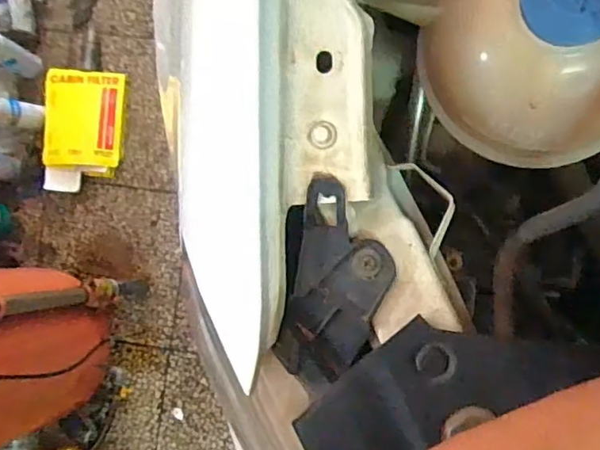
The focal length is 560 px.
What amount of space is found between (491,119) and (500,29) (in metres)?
0.06

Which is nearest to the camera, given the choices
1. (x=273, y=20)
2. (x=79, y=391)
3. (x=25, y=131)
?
(x=273, y=20)

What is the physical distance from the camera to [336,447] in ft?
1.17

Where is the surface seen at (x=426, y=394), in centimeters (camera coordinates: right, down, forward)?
(7.9, 10.6, 34.3)

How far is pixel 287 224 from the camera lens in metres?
0.36

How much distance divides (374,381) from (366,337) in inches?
1.13

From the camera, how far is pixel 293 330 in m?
0.37

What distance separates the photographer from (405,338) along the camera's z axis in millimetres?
346

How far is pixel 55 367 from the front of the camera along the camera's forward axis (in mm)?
1197

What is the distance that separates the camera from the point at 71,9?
1584mm

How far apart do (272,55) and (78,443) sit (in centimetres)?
125.5

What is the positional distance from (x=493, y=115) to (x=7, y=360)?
3.380ft

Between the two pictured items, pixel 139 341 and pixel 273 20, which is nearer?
pixel 273 20

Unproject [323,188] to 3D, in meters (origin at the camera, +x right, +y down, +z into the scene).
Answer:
(0.015, -0.023, 0.351)

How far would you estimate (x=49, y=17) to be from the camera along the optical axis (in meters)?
1.54

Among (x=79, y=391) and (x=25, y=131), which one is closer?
(x=79, y=391)

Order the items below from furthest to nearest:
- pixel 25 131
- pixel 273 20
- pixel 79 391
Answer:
pixel 25 131, pixel 79 391, pixel 273 20

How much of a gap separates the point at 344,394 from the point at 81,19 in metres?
1.54

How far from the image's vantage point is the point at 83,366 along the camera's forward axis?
1.27 metres

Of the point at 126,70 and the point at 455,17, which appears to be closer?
the point at 455,17

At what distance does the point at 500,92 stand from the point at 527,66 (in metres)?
0.02

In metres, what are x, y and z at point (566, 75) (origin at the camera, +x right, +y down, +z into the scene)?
(0.169, -0.095, 0.343)

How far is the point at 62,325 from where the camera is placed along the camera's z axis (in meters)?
1.20
